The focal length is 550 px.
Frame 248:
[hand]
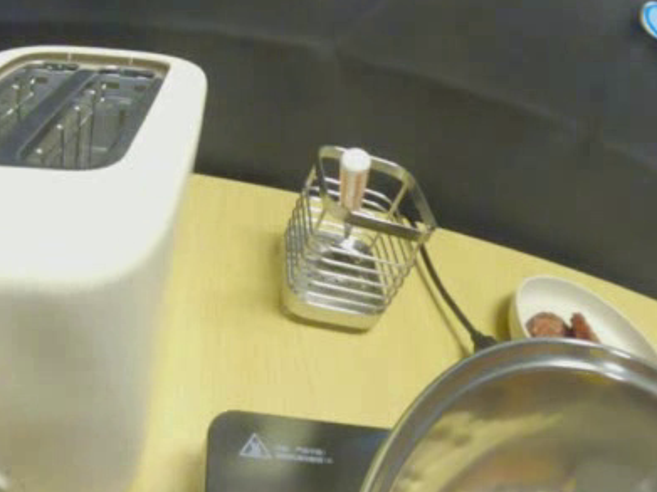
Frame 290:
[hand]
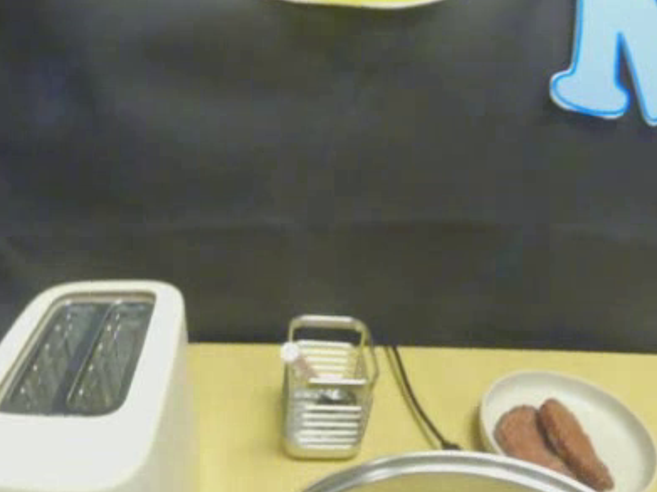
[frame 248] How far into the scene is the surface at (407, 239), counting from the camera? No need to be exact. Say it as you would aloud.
Thirty-four centimetres.

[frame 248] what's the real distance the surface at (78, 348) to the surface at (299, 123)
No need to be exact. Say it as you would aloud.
Forty-three centimetres.

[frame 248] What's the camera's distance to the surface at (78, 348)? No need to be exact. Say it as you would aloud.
Thirteen centimetres.

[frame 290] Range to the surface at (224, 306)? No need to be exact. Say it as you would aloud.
Sixty centimetres.

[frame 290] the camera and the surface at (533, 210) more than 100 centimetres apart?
Nope.

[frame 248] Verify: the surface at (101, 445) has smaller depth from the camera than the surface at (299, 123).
Yep.

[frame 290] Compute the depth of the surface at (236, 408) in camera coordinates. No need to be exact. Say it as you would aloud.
Forty-seven centimetres.

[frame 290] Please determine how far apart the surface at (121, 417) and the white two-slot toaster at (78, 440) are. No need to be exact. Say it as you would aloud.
Two centimetres.

